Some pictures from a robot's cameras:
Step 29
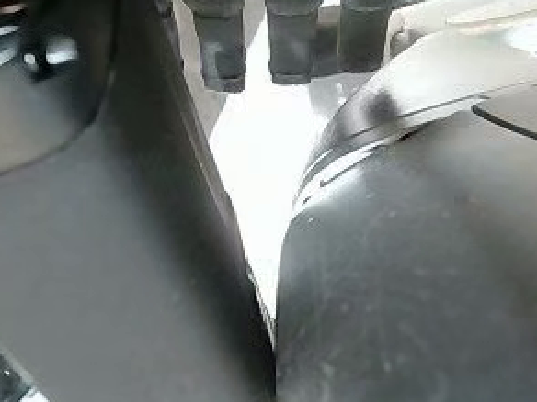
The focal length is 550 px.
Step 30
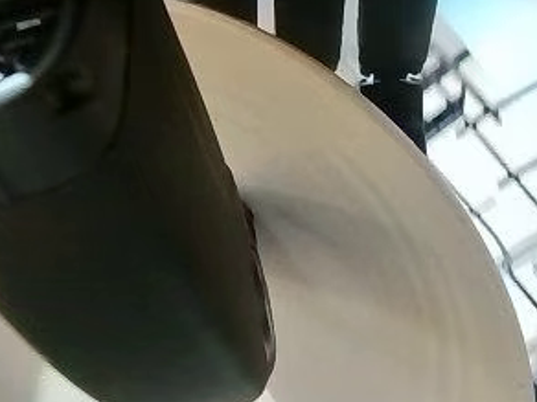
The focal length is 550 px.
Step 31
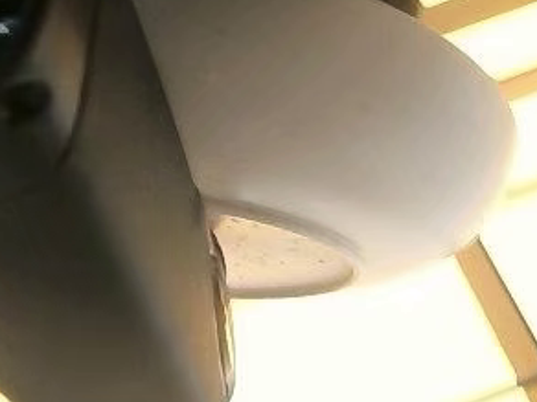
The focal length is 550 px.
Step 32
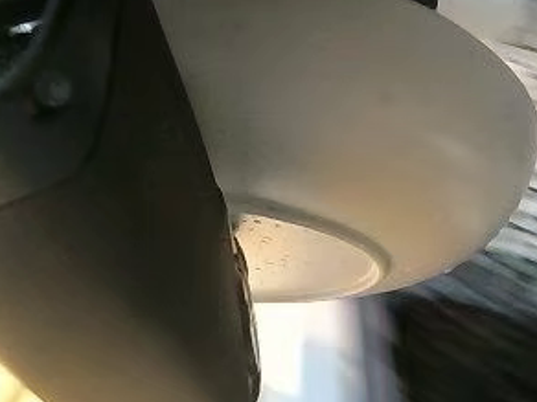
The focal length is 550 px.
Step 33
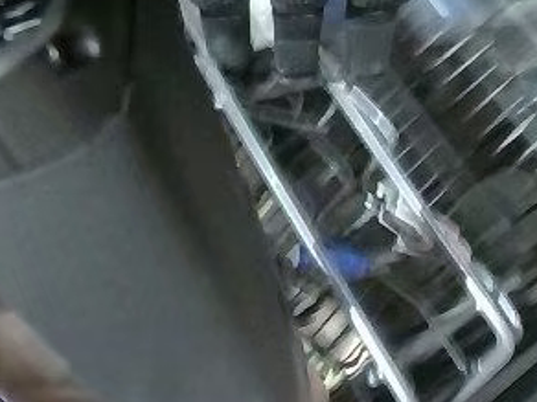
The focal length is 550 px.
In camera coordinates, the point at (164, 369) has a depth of 3.5 inches.
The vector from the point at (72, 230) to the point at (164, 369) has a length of 1.4 inches.
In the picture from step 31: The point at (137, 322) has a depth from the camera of 3.1 inches.
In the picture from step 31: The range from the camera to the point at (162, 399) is 4.0 inches.
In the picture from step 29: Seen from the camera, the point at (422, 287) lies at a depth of 2.9 inches.
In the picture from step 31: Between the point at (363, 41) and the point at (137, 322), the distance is 2.1 inches.
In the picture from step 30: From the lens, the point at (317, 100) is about 3.3 inches away.
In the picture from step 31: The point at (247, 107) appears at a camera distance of 3.2 inches.
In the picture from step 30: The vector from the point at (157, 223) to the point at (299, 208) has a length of 1.9 inches.
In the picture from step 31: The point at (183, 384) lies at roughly 3.9 inches from the camera.
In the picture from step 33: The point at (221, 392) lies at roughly 3.9 inches from the camera.
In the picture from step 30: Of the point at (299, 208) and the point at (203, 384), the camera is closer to the point at (203, 384).
